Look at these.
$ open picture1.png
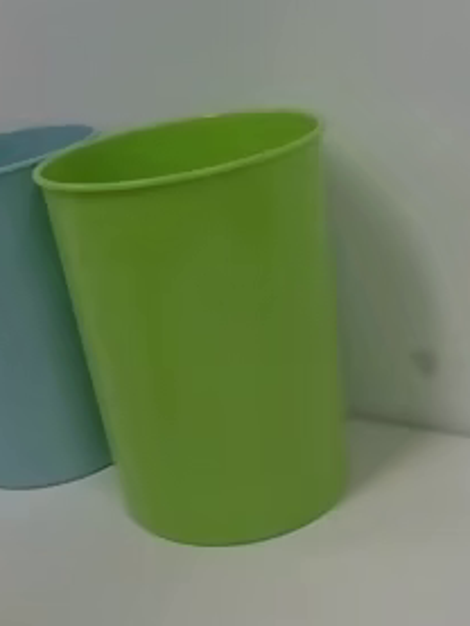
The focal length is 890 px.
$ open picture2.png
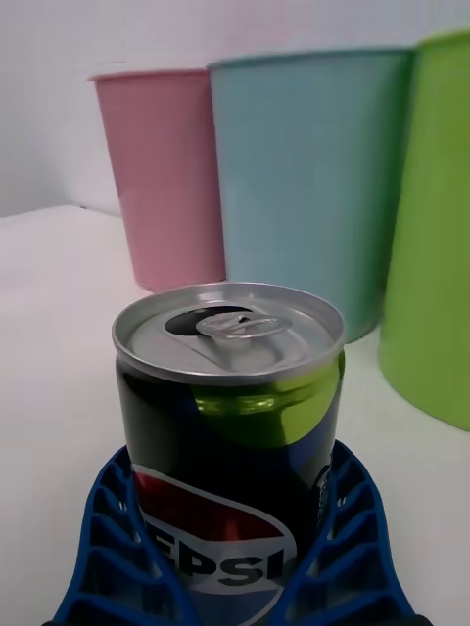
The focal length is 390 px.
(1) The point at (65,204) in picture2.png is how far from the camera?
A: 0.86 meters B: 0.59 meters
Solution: A: 0.86 meters
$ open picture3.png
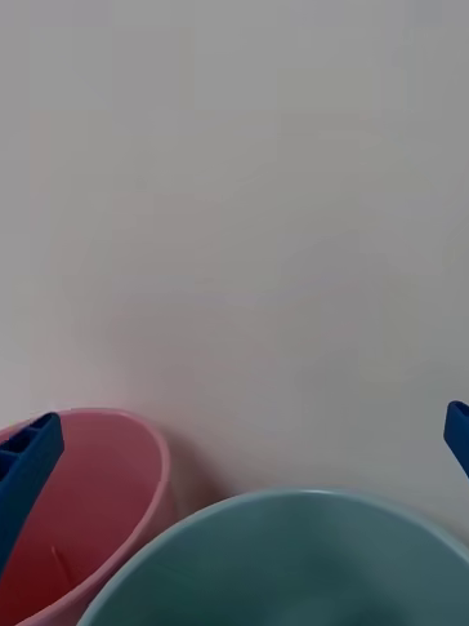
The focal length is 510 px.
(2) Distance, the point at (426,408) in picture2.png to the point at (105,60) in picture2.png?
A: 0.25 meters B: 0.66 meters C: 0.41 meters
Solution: B: 0.66 meters
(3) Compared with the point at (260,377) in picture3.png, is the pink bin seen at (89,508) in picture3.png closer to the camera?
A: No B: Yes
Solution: A: No
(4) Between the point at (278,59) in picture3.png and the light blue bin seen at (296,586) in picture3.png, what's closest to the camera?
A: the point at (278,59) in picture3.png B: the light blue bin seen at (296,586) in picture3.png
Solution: A: the point at (278,59) in picture3.png
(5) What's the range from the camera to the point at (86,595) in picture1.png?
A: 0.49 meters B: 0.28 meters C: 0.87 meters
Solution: A: 0.49 meters
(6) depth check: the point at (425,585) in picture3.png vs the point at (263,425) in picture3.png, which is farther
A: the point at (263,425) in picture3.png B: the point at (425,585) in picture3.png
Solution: A: the point at (263,425) in picture3.png
